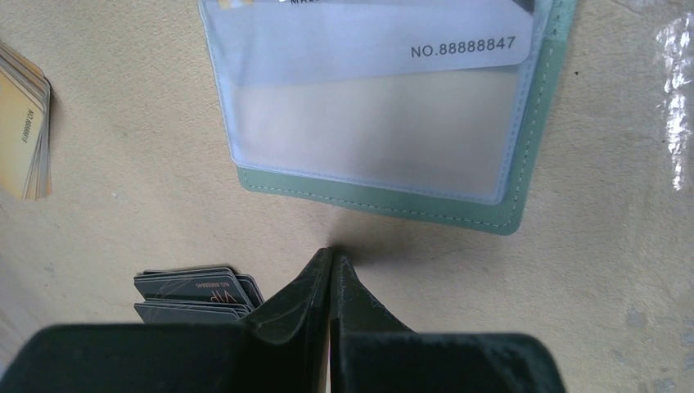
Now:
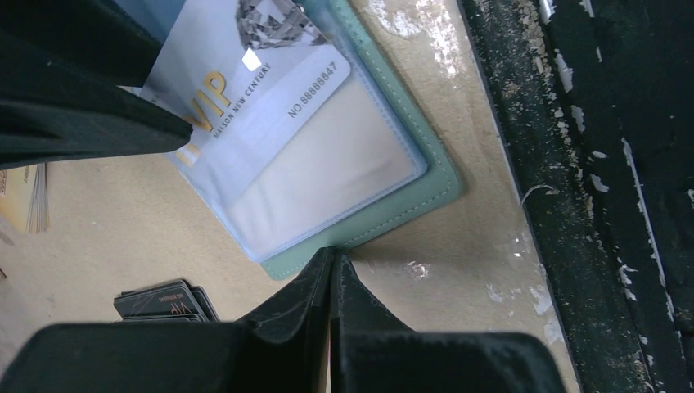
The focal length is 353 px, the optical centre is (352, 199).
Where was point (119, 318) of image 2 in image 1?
[141, 298]
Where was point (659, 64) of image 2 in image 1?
out of view
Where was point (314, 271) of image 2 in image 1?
on the gripper
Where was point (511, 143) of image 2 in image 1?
out of view
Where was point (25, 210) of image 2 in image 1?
[23, 174]
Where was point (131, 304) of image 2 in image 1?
[157, 286]
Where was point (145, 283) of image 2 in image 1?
[176, 265]
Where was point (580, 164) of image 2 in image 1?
out of view
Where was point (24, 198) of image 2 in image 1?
[21, 160]
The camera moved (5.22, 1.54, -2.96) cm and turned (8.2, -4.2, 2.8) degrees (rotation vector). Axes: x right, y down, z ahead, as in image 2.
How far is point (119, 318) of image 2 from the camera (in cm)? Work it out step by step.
Same point in image 1: (141, 298)
Lens distortion: small
Corrected for the turn = (141, 298) rotated by (-8.2, 4.2, -2.8) degrees = (171, 360)
Disparity in x = 171 - 119 = 52 px
Pixels from centre = 171 - 352 = -181 px
Depth = (focal length · move right - pixels from centre · move ahead) / disparity = (353 · 5.22 - (-181) · (-2.96)) / 52 = (1842.66 - 535.76) / 52 = 1306.9 / 52 = 25.1 cm
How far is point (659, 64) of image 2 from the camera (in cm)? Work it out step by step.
Same point in image 1: out of view, so can't triangulate
Estimated depth ≈ 8.7 cm
